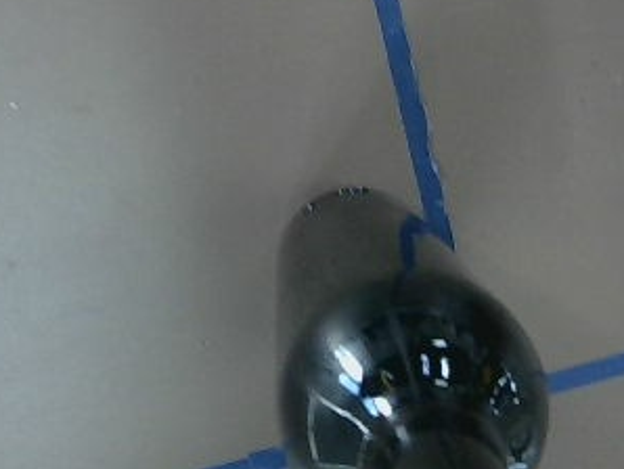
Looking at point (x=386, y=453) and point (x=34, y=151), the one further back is point (x=34, y=151).
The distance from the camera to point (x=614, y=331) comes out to 422mm.
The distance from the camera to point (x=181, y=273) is 403mm.
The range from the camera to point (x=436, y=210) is 403mm.
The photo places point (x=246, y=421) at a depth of 421mm.
